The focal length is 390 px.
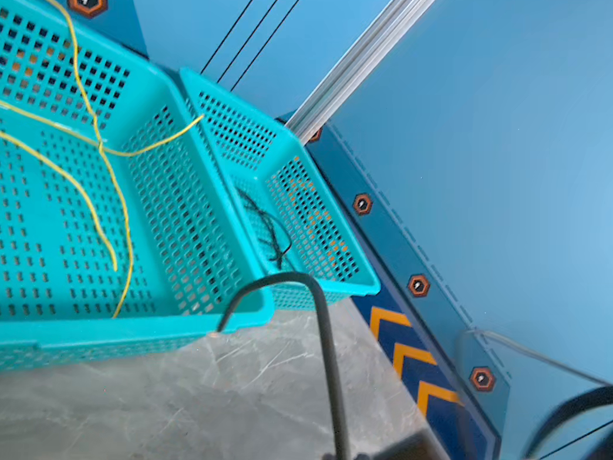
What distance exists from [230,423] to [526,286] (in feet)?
1.716

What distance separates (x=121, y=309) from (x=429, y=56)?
0.662 m

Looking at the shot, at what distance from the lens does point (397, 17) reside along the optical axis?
75.3 cm

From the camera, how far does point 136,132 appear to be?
0.528 m

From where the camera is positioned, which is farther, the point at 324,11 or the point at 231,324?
the point at 324,11

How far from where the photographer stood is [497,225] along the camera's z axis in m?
0.667

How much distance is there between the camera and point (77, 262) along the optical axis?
39.2 cm

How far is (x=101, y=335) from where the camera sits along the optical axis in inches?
9.60

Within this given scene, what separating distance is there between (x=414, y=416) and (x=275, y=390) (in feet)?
1.009

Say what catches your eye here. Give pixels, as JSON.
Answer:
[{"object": "yellow cable", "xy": [89, 108]}, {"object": "thin black cable", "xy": [329, 346]}]

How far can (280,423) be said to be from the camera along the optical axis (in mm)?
433

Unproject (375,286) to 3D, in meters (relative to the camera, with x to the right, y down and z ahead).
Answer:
(0.105, 0.081, 0.580)

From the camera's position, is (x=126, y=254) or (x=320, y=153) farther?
(x=320, y=153)

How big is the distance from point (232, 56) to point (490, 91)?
447 mm

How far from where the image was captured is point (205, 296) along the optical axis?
429 millimetres

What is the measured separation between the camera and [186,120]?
0.493 metres

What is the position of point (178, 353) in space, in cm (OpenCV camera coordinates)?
(-12.5, 11.6, 40.3)

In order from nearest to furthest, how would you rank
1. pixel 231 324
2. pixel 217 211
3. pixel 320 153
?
pixel 231 324, pixel 217 211, pixel 320 153
